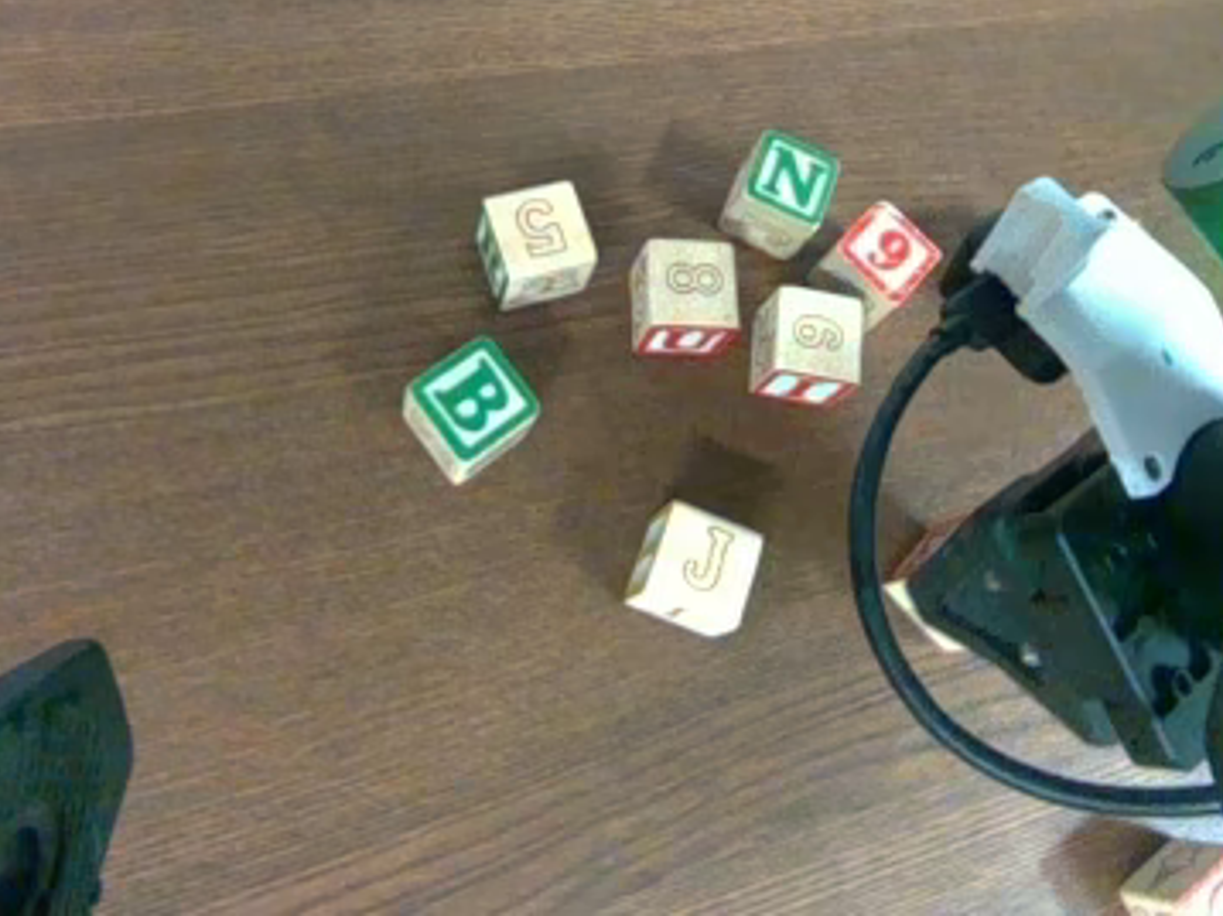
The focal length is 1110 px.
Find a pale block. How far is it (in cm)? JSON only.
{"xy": [698, 558], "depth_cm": 33.4}
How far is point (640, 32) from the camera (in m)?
0.437
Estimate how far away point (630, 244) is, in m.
0.401
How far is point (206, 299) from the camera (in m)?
0.355
